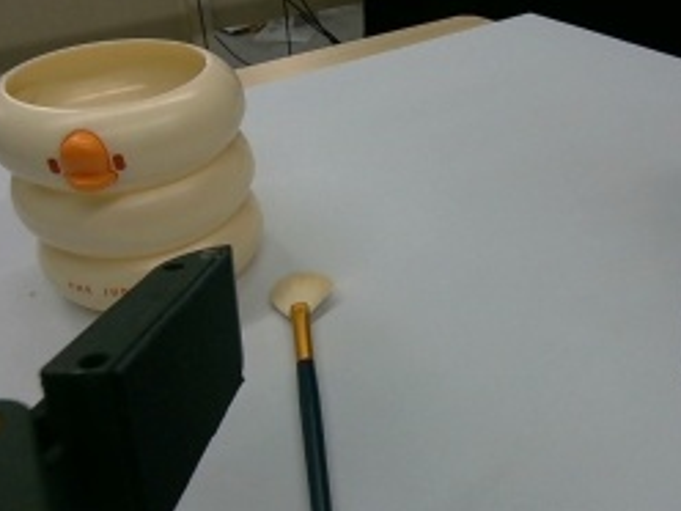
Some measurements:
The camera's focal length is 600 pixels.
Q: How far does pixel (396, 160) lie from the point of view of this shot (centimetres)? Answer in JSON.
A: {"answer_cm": 39.6}
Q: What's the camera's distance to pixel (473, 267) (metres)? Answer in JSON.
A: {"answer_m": 0.303}
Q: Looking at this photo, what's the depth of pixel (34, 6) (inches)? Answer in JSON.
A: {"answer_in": 57.7}
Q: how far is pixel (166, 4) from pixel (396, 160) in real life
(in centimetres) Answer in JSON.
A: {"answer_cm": 143.6}
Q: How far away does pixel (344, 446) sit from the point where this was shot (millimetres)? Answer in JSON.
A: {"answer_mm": 223}
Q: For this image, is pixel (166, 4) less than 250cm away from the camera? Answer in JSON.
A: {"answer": true}
